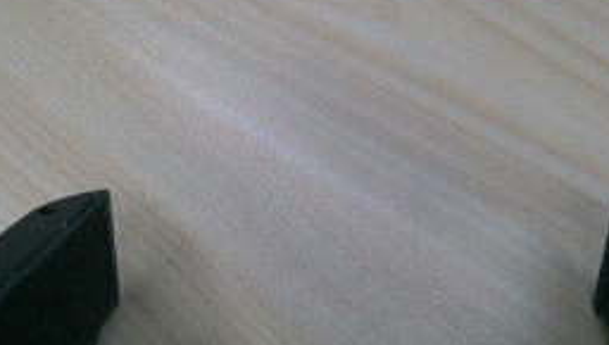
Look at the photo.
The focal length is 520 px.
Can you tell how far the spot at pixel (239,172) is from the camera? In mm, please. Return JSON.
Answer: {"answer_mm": 111}
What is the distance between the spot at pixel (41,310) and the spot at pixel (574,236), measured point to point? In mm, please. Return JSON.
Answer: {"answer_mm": 97}
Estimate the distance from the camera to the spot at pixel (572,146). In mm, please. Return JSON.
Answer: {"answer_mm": 115}
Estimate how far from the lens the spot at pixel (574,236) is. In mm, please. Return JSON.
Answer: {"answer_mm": 105}
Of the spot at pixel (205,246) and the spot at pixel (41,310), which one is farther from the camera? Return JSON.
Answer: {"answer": "spot at pixel (205,246)"}
